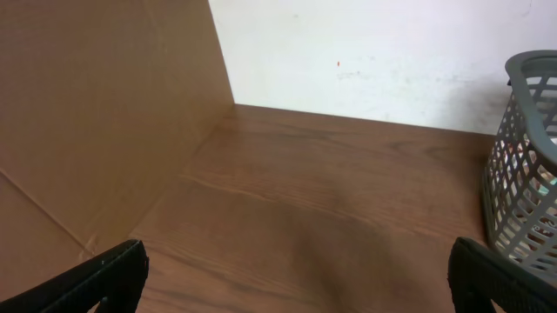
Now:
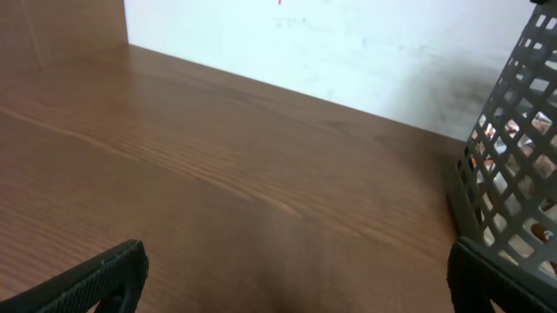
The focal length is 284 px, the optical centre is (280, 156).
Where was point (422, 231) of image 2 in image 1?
[456, 225]
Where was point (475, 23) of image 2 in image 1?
[496, 55]
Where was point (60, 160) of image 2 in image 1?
[242, 210]
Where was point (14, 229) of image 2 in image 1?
[243, 250]
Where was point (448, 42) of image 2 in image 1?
[476, 71]
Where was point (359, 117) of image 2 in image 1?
[412, 133]
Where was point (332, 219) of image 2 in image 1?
[396, 224]
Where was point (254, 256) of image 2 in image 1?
[354, 252]
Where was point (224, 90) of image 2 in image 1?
[310, 132]
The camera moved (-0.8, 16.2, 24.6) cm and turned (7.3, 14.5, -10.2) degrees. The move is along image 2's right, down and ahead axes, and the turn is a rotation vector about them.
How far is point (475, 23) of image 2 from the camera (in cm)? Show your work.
Match in image 1: (496, 55)
Lens distortion: small
Corrected for the turn = (496, 55) rotated by (-7.3, -14.5, 10.2) degrees = (404, 132)
Disparity in y = 132 − 23 = 109 px
Pixels from centre = 132 − 156 = -24 px
Depth = (focal length × move down − pixels from centre × move ahead) / disparity = (284 × 16.2 − (-24) × 24.6) / 109 = (4600.8 − (-590.4)) / 109 = 5191.2 / 109 = 47.6 cm
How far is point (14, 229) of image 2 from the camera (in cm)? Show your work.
Match in image 1: (243, 250)
Lens distortion: small
Corrected for the turn = (243, 250) rotated by (-7.3, -14.5, 10.2) degrees = (139, 285)
Disparity in x = 139 − 14 = 125 px
Pixels from centre = 139 − 280 = -141 px
Depth = (focal length × move right − pixels from centre × move ahead) / disparity = (284 × (-0.8) − (-141) × 24.6) / 125 = (-227.2 − (-3468.6)) / 125 = 3241.4 / 125 = 25.9 cm
